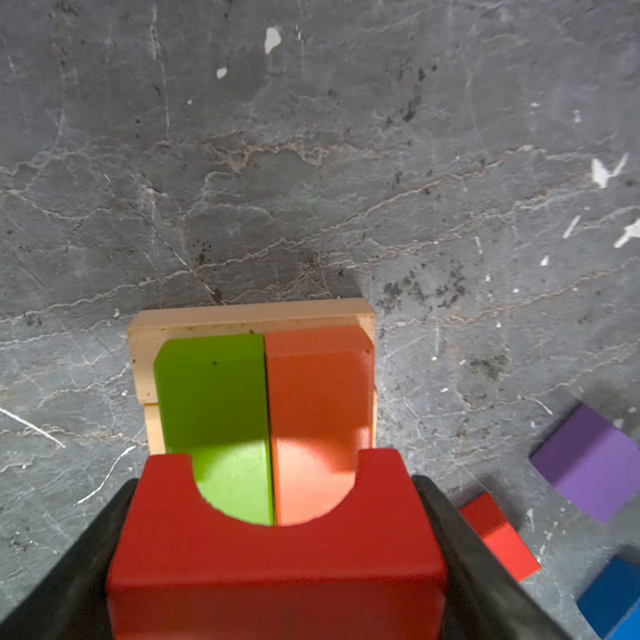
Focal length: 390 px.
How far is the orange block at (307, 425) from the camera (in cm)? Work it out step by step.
Actual size ~ 2.9 cm
Endpoints: (270, 428), (372, 422)
Size in the image = sqrt((372 - 270)**2 + (428 - 422)**2) = 102 px
Distance = focal length * actual size / size in the image = 390 * 2.9 / 102 = 11.1 cm
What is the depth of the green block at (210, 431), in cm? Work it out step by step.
Actual size ~ 2.9 cm
Endpoints: (163, 434), (268, 428)
Size in the image = sqrt((268 - 163)**2 + (434 - 428)**2) = 105 px
Distance = focal length * actual size / size in the image = 390 * 2.9 / 105 = 10.8 cm
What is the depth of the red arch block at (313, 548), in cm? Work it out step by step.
Actual size ~ 6.0 cm
Endpoints: (117, 548), (438, 548)
Size in the image = 438 - 117 = 321 px
Distance = focal length * actual size / size in the image = 390 * 6.0 / 321 = 7.3 cm
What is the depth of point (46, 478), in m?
0.143
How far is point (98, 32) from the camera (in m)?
0.106
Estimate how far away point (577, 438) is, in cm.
14.3
